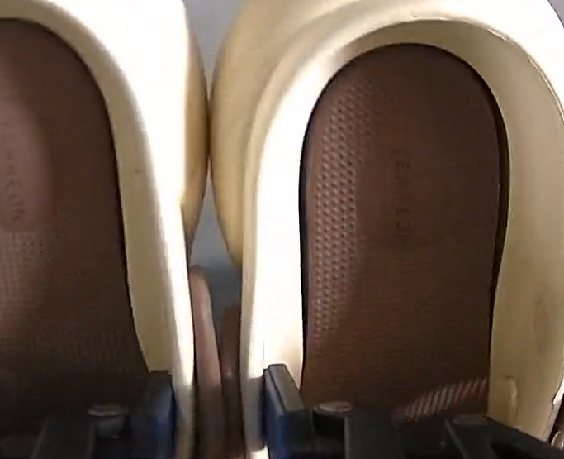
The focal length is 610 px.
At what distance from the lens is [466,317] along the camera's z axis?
154 millimetres

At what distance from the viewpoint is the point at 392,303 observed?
15.1 cm

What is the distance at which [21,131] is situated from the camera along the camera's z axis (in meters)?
0.134

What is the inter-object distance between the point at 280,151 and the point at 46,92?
0.056 meters

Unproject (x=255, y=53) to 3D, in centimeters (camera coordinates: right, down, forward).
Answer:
(-0.5, -3.8, 12.8)

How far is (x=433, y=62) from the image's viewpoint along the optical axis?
13.8cm

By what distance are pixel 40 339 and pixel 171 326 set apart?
0.039m

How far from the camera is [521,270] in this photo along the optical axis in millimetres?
147

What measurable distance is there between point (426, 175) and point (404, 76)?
0.024 metres

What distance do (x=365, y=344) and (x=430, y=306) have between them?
19 millimetres

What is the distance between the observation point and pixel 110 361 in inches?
5.63

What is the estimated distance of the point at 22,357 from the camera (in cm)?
14.2

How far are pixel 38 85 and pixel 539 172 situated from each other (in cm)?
12.0

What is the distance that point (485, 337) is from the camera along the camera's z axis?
15.6cm

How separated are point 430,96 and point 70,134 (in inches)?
3.34

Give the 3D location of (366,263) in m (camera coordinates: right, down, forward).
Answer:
(0.020, 0.008, 0.148)

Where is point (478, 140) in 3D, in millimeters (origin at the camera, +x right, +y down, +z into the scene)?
(49, -22, 146)

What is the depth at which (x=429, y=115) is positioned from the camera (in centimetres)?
14.2
